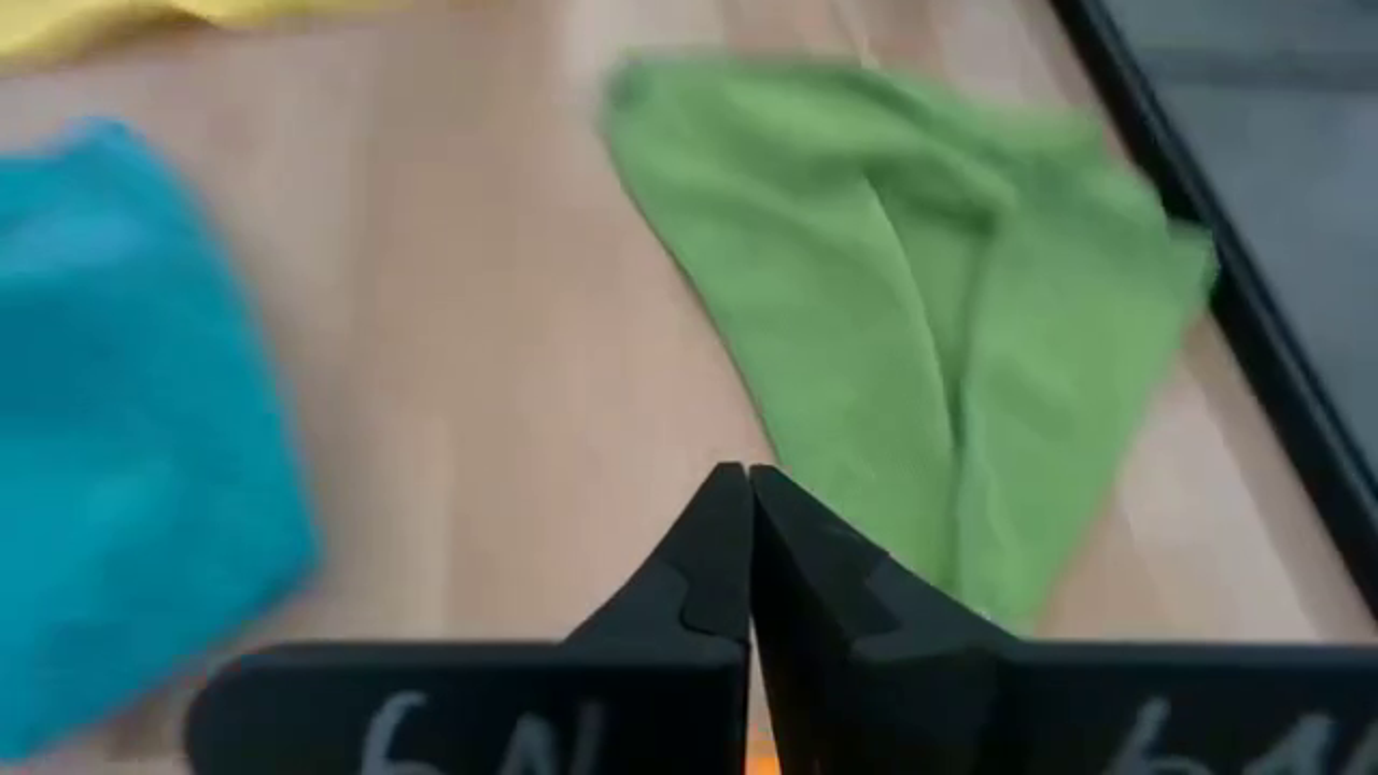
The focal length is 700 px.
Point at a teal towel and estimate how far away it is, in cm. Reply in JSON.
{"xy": [156, 526], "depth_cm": 20.3}
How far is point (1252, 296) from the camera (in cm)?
34.6
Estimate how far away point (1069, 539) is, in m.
0.270
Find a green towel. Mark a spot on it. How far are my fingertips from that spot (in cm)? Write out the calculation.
Where the fingertips would meet: at (757, 508), depth ≈ 10.9 cm
Green towel: at (950, 278), depth ≈ 32.6 cm
Ahead = object depth - fingertip depth = 32.6 - 10.9 = 21.7 cm
Right of the fingertips ≈ 11.2 cm
Down from the fingertips ≈ -7.1 cm
Distance = √(ahead² + right² + down²) = √(21.7² + 11.2² + (-7.1)²) = 25.4 cm
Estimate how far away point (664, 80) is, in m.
0.359
